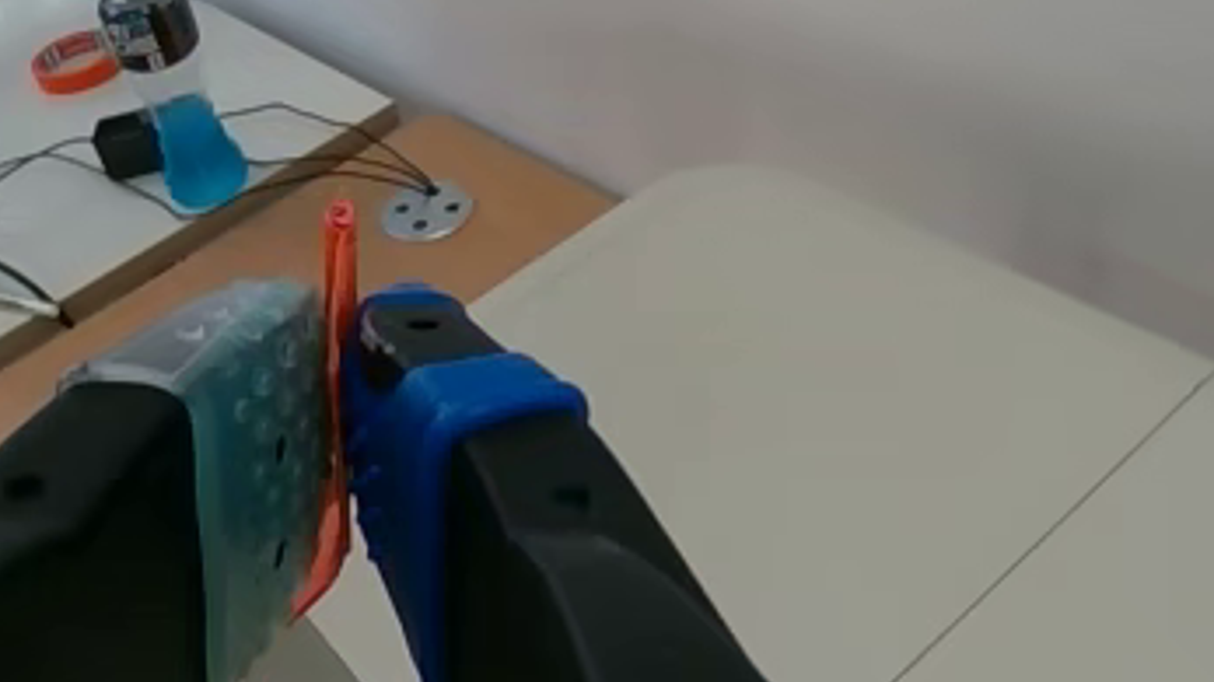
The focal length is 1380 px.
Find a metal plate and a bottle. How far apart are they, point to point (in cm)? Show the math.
Metal plate: at (439, 215), depth: about 110.1 cm
Bottle: at (152, 29), depth: about 105.2 cm
Gap in the image plane: about 26.0 cm
Depth gap = 110.1 - 105.2 = 4.9 cm
Straight-line distance = sqrt(gap in the image plane^2 + depth gap^2) = sqrt(26.0^2 + 4.9^2) = 26.5 cm
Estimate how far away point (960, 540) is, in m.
0.51
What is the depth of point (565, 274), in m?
0.67
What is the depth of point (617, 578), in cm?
8.1
